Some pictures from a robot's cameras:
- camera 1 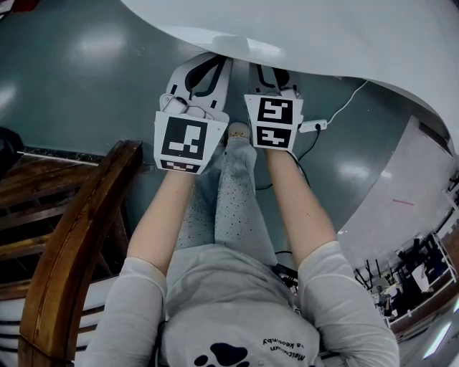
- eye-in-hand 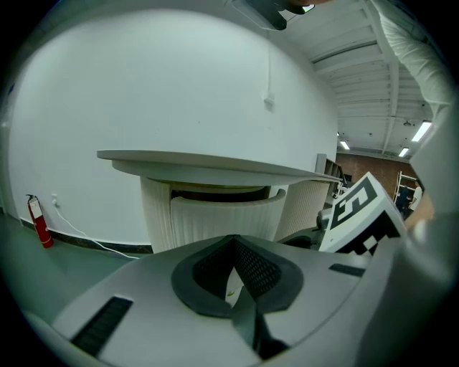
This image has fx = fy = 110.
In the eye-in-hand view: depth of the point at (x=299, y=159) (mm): 1062
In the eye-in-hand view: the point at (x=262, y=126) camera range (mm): 791
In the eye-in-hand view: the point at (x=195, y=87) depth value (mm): 537
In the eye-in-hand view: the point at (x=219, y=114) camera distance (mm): 642
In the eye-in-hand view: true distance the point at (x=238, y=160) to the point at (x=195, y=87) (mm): 782
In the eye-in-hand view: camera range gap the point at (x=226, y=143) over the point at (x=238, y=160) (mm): 632
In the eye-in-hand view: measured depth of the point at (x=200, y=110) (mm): 590
